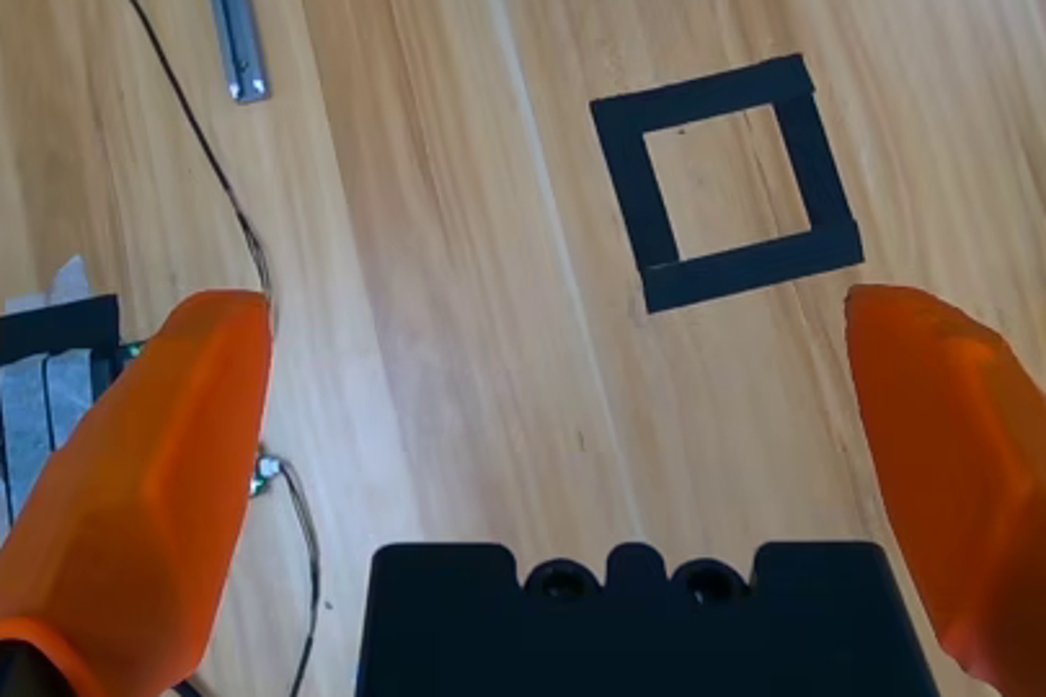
Does the black tape square measure over 40 mm across? -> yes
Which lateral direction should the black tape square be displaced in so that it is horizontally centred in the frame, the camera remaining stationary? -> left
